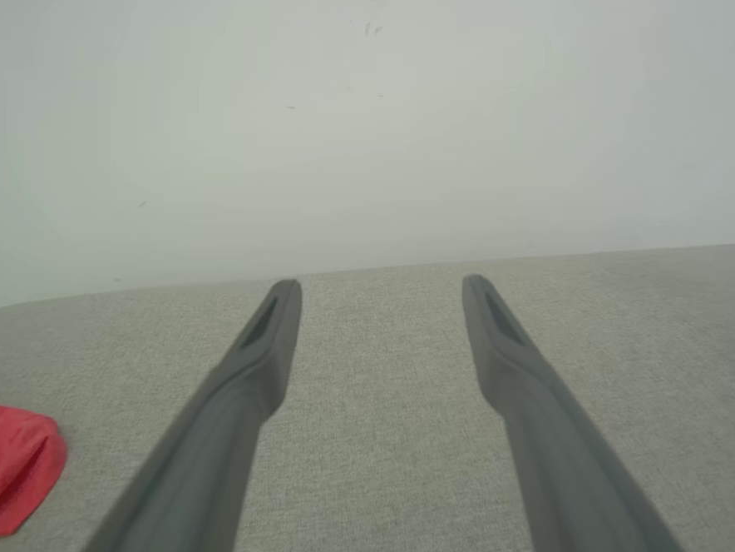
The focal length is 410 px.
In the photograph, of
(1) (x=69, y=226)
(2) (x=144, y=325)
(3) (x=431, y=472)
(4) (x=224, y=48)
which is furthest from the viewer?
(1) (x=69, y=226)

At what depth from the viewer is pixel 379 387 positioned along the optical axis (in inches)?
11.25

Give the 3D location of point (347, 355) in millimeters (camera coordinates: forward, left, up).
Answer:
(317, 15, -61)

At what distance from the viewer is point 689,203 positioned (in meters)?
0.65

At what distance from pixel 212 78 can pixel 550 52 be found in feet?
1.44

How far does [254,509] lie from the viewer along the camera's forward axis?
8.54 inches

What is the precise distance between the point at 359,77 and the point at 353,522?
1.577 feet

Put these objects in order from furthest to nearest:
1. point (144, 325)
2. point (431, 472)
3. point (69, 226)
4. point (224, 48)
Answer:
point (69, 226)
point (224, 48)
point (144, 325)
point (431, 472)

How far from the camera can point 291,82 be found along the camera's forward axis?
0.51 meters

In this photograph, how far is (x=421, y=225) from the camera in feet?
2.00

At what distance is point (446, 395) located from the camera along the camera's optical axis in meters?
0.28

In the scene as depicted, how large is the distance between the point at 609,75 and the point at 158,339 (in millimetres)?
643

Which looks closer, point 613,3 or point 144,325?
point 144,325

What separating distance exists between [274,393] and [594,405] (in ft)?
0.82

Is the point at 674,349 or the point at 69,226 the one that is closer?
the point at 674,349

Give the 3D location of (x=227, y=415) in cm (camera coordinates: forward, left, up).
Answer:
(7.2, 2.4, -2.4)

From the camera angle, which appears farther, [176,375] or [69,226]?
[69,226]

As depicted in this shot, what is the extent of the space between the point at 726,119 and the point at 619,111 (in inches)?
8.19

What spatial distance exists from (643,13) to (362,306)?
56.0cm

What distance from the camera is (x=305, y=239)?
600 mm

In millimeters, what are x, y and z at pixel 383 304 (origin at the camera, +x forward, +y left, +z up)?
(385, -15, -26)

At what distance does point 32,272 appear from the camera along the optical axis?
0.58 metres

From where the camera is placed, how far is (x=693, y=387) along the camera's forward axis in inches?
10.65
